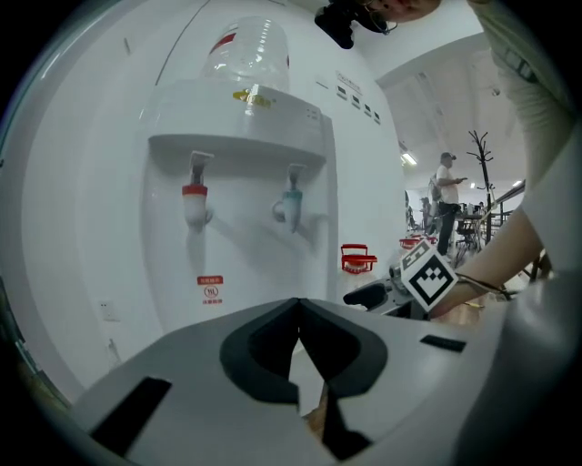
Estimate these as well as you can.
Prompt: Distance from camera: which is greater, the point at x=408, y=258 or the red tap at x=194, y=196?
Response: the point at x=408, y=258

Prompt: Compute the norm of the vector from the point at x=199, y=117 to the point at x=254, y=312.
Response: 205 mm

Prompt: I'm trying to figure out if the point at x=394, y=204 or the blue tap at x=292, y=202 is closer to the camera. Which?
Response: the blue tap at x=292, y=202

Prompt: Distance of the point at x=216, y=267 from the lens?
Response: 166 mm

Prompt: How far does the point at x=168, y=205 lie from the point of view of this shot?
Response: 128 mm

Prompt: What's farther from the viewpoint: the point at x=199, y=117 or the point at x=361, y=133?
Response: the point at x=361, y=133

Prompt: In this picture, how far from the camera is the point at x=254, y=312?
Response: 79 mm

